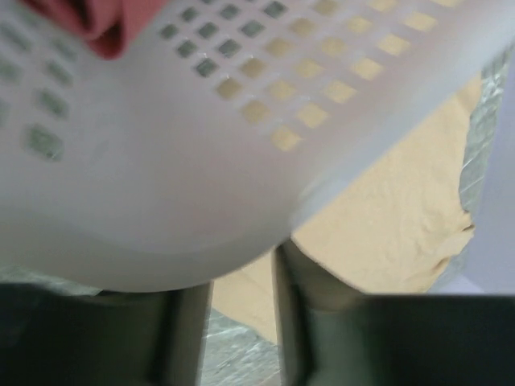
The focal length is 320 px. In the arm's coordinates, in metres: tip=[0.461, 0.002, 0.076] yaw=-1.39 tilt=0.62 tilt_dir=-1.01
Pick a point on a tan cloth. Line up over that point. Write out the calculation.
Tan cloth: at (389, 235)
Spot straight below the gripper: (191, 170)
Error right in the picture ≈ 0.251 m
Error up in the picture ≈ -0.187 m
Picture right, in the arm's axes = (cos(yaw), sin(yaw)) = (cos(-1.39), sin(-1.39)) = (0.180, -0.984)
Picture up, in the arm's axes = (-sin(yaw), cos(yaw)) = (0.984, 0.180)
Move = error right * picture right + error up * picture up = 0.251 * (0.180, -0.984) + (-0.187) * (0.984, 0.180) = (-0.139, -0.281) m
Goal = tip + move = (0.461, 0.002) + (-0.139, -0.281) = (0.322, -0.279) m
Length of the move = sqrt((-0.139)^2 + (-0.281)^2) = 0.313 m
Lined up to begin with (within 0.02 m)? 0.313 >= 0.02, so no
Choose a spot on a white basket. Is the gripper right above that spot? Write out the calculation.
White basket: at (215, 130)
Spot straight below the gripper: (191, 170)
Error right in the picture ≈ -0.014 m (measured parallel to the ground, though from here the point appears right of the landing spot)
Error up in the picture ≈ 0.059 m
Picture right, in the arm's axes = (cos(yaw), sin(yaw)) = (cos(-1.39), sin(-1.39)) = (0.180, -0.984)
Picture up, in the arm's axes = (-sin(yaw), cos(yaw)) = (0.984, 0.180)
Move = error right * picture right + error up * picture up = -0.014 * (0.180, -0.984) + 0.059 * (0.984, 0.180) = (0.056, 0.024) m
Goal = tip + move = (0.461, 0.002) + (0.056, 0.024) = (0.517, 0.026) m
Length of the move = sqrt(0.056^2 + 0.024^2) = 0.061 m
Lined up (within 0.02 m)? 0.061 >= 0.02, so no
